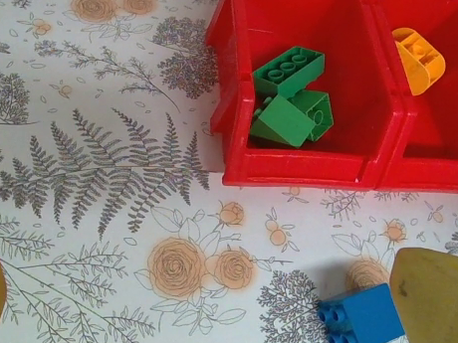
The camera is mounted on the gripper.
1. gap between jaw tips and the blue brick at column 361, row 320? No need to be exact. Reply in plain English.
From the fingertips, the distance to the blue brick at column 361, row 320 comes to 20cm.
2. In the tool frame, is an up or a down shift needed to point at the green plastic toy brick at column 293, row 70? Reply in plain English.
For pointing at the green plastic toy brick at column 293, row 70, the required vertical shift in the gripper's frame is down.
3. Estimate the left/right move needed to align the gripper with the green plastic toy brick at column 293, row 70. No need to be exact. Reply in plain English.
The off-center distance of the green plastic toy brick at column 293, row 70 from the gripper centerline is 9cm right.
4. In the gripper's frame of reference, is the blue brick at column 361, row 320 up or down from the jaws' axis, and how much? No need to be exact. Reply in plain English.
In the end effector's frame, the vertical correction needed to align with the blue brick at column 361, row 320 is 14cm down.
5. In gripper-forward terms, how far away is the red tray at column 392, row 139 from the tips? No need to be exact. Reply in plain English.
The axial distance from the jaws to the red tray at column 392, row 139 is 18cm.
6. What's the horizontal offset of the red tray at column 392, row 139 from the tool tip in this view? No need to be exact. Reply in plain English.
The lateral move that lines the hand up with the red tray at column 392, row 139 is 14cm right.
